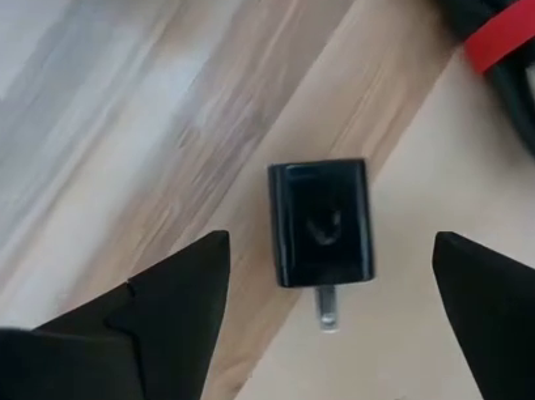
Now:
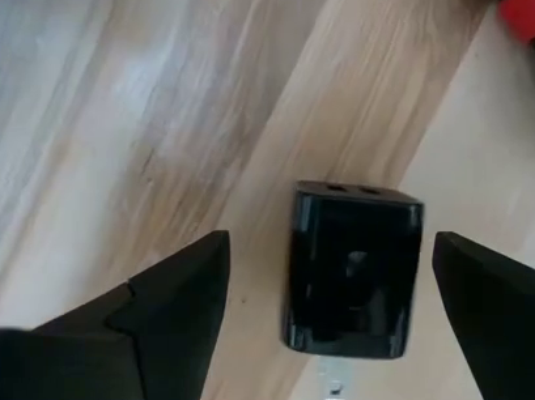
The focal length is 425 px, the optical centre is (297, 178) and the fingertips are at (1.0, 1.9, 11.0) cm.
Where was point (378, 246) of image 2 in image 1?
[337, 194]
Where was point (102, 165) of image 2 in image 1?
[146, 130]
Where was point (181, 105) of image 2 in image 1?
[215, 92]
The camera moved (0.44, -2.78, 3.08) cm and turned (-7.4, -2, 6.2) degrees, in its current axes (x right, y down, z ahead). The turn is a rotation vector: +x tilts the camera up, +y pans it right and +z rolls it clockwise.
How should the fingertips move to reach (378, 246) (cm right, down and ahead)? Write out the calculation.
In image 1: (337, 194)
Lens distortion: small
With the camera's turn undone = (337, 194) rotated by (7.4, 2, -6.2) degrees = (351, 134)
Disparity in y = 134 - 246 = -112 px
Pixels from centre = 134 - 178 = -44 px
Depth = (focal length · move down - pixels from centre · move ahead) / disparity = (425 · (-2.78) - (-44) · 3.08) / (-112) = (-1181.5 - (-135.52)) / (-112) = -1045.98 / (-112) = 9.3 cm
Right of the camera = (x - centre x) · depth / focal length = (378 - 297) · 9.3 / 425 = 1.8 cm
Down from the camera = (y - centre y) · depth / focal length = (246 - 178) · 9.3 / 425 = 1.5 cm
Offset = (right, down, depth) - fingertips = (1.8, 1.5, 9.3) - (1.0, 1.9, 11.0) = (0.8, -0.4, -1.7) cm
Between the fingers? yes
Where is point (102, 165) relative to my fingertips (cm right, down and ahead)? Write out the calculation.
In image 1: (146, 130)
Lens distortion: small
With the camera's turn undone = (146, 130) rotated by (7.4, 2, -6.2) degrees = (152, 90)
Disparity in y = 90 - 165 = -75 px
Pixels from centre = 90 - 178 = -88 px
Depth = (focal length · move down - pixels from centre · move ahead) / disparity = (425 · (-2.78) - (-88) · 3.08) / (-75) = (-1181.5 - (-271.04)) / (-75) = -910.46 / (-75) = 12.1 cm
Right of the camera = (x - centre x) · depth / focal length = (102 - 297) · 12.1 / 425 = -5.6 cm
Down from the camera = (y - centre y) · depth / focal length = (165 - 178) · 12.1 / 425 = -0.4 cm
Offset = (right, down, depth) - fingertips = (-5.6, -0.4, 12.1) - (1.0, 1.9, 11.0) = (-6.6, -2.3, 1.1) cm
Between the fingers? no
